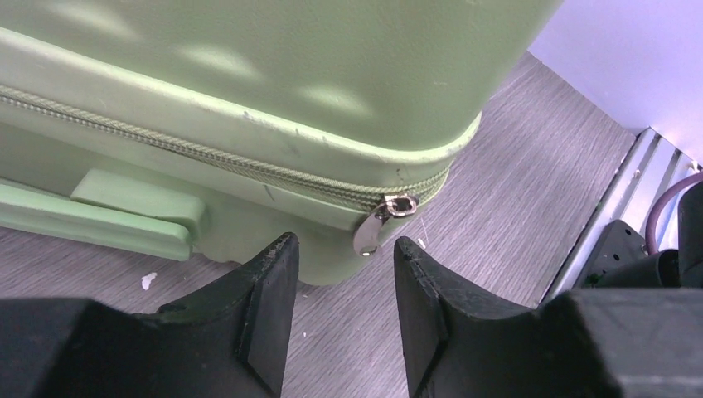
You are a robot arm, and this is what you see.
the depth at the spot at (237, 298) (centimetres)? 8.1 centimetres
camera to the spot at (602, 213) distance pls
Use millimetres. 350 millimetres
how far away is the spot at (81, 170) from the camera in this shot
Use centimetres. 13.7 centimetres
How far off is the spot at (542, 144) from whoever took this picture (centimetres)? 37.9 centimetres
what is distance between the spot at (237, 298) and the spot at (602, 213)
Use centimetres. 38.4 centimetres
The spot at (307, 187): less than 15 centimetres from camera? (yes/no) Yes
